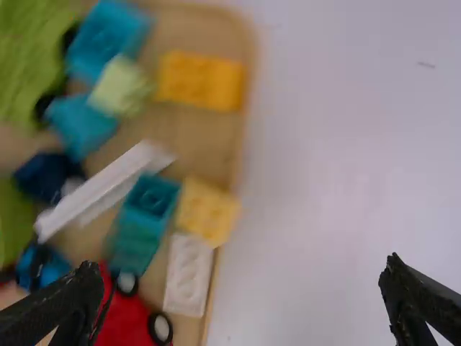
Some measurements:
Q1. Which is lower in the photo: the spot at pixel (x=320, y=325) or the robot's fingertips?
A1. the spot at pixel (x=320, y=325)

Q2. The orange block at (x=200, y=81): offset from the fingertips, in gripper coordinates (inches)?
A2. left 1.0, up 1.8 and forward 5.1

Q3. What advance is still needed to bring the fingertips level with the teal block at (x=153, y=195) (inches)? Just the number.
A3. 4.2

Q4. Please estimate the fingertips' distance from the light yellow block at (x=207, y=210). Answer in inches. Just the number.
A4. 4.0

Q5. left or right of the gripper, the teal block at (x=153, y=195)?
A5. left

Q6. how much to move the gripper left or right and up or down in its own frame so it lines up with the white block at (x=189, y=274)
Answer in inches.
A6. left 1.5 and down 3.6

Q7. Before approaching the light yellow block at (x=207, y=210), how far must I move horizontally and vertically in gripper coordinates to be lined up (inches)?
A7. left 0.8 and down 1.3

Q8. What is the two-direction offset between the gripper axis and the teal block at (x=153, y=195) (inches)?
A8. left 2.4 and down 1.2

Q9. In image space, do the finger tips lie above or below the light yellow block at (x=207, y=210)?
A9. below

